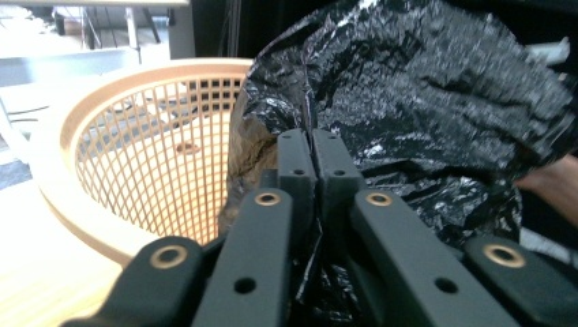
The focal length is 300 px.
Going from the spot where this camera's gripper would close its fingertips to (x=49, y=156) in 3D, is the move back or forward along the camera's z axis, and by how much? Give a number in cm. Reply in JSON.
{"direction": "forward", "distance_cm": 2.9}

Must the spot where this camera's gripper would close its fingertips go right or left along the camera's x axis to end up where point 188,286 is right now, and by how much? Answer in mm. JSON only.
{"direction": "left", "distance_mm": 23}

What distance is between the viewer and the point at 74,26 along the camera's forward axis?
2948 millimetres

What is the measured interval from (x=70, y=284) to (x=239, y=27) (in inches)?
59.35

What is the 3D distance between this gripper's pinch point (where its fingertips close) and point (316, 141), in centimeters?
0.7

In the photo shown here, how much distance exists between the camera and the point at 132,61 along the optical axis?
1874 mm

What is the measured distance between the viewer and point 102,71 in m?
1.75

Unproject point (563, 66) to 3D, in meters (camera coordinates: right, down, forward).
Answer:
(0.297, -0.105, 0.317)

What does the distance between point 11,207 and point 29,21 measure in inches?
139.59

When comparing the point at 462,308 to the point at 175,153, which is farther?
the point at 175,153

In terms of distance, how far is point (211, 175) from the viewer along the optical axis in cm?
33.1

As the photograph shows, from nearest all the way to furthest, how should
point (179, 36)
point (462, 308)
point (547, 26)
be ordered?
point (462, 308)
point (547, 26)
point (179, 36)

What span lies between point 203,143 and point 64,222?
0.21 metres

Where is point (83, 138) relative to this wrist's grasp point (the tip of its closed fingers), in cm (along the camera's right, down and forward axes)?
(-13.3, -1.1, 7.5)

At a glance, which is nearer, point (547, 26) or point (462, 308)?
point (462, 308)

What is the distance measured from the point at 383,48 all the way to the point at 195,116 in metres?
0.20

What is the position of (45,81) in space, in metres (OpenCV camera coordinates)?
(-1.302, -0.442, 1.570)

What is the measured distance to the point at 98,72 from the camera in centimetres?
174.1

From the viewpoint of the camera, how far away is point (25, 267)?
0.35 meters

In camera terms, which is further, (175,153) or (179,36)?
(179,36)

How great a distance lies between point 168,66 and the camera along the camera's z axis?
27.2 centimetres

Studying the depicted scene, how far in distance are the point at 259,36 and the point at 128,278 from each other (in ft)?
5.82

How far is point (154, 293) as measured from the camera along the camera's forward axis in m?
0.05

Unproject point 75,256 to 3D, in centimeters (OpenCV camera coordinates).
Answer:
(-27.1, 11.9, 37.3)

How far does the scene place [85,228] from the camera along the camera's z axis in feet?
0.35

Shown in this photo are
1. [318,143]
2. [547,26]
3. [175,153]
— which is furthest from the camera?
[547,26]

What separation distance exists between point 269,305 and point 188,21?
1967mm
